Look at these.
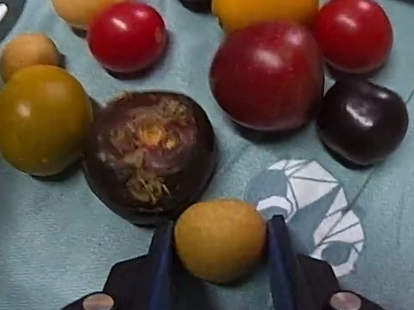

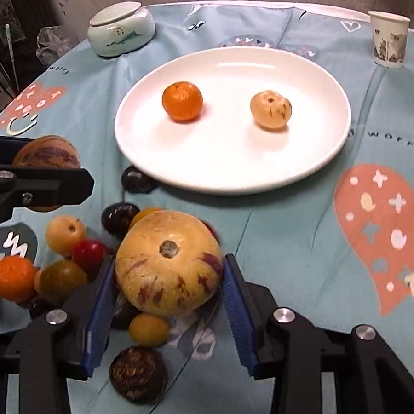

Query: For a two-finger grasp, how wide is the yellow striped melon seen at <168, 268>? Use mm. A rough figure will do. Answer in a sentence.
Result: My estimate is 43 mm.
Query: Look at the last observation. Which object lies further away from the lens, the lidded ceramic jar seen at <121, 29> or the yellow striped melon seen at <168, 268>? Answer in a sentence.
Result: That would be the lidded ceramic jar.
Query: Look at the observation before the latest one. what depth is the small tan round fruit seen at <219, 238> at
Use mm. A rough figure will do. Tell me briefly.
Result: About 108 mm from the camera.
